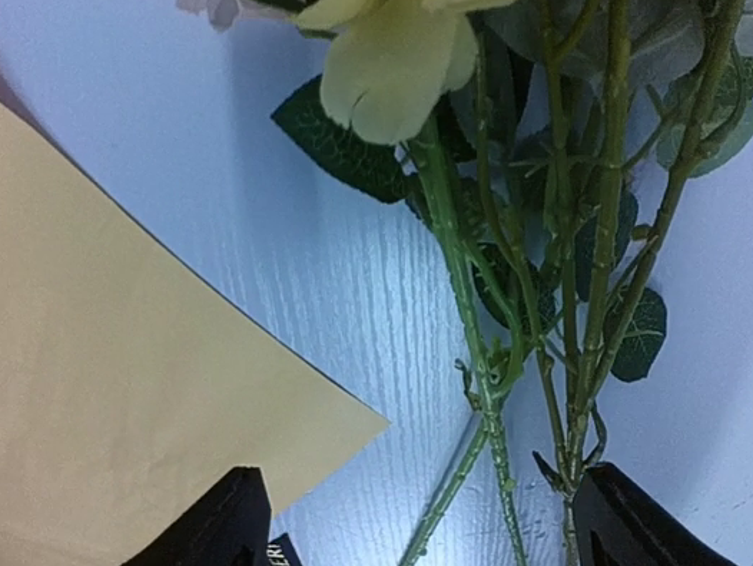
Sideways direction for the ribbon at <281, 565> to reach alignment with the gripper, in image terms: right.
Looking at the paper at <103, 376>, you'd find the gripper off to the right in this shot.
